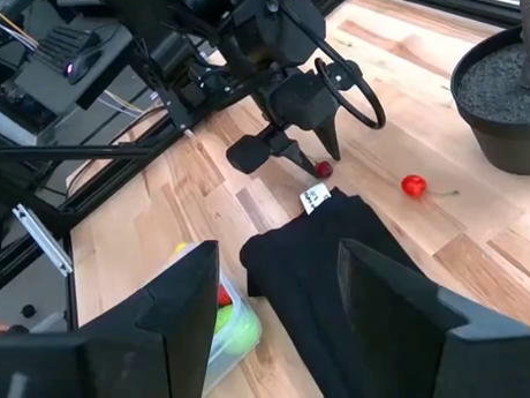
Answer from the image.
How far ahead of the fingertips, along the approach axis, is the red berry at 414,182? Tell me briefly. About 282mm along the axis.
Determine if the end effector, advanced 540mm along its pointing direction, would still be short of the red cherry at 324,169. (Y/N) N
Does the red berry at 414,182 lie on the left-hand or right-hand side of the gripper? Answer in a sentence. That's right.
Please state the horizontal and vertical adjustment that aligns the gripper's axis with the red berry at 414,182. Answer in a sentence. It's 167mm right and 76mm down.
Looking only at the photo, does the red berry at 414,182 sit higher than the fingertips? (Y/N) Y.
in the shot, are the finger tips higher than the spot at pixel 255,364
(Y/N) Y.
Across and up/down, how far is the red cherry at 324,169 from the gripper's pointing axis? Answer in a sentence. It's 86mm right and 86mm down.
